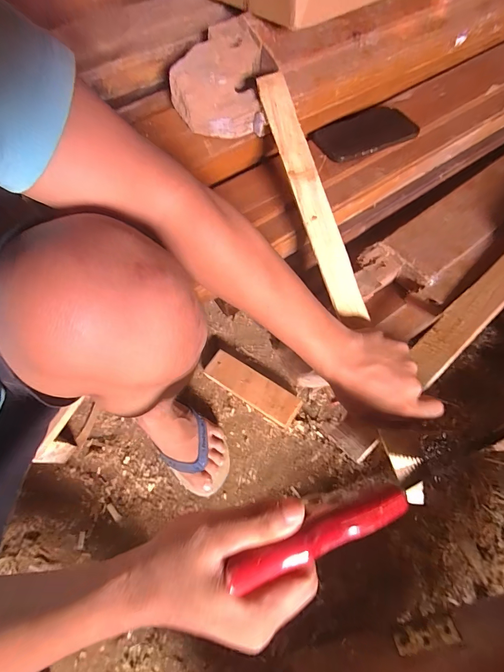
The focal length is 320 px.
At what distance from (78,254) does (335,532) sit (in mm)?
222

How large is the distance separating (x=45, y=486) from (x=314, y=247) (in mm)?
613

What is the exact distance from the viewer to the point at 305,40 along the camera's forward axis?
0.406 metres

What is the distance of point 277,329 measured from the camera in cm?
30.2

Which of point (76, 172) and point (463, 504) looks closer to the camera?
point (76, 172)

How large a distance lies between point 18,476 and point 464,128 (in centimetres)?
81.9

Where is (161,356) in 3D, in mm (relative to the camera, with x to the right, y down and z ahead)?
(-54, 12, 192)

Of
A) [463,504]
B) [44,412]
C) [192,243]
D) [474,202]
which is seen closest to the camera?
[192,243]

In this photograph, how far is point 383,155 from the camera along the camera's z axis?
483 millimetres

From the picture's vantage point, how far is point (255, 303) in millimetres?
286

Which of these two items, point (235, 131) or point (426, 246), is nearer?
point (235, 131)

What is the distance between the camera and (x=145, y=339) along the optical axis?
177mm

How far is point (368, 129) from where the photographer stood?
51.4 centimetres

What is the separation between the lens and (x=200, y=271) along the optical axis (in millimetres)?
265

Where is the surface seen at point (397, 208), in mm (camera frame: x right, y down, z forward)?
(235, -206, 522)

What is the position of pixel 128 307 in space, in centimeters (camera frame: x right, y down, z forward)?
(-6.4, -1.5, 16.9)

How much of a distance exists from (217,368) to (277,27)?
513 mm

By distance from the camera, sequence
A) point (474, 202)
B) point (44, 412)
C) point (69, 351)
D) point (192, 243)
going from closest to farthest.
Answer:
point (69, 351), point (192, 243), point (44, 412), point (474, 202)

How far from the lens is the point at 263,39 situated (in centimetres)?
40.5

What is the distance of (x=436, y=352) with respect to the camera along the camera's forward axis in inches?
15.53

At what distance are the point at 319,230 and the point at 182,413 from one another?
1.198 feet

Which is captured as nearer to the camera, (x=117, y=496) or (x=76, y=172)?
(x=76, y=172)

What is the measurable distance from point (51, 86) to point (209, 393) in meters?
0.535
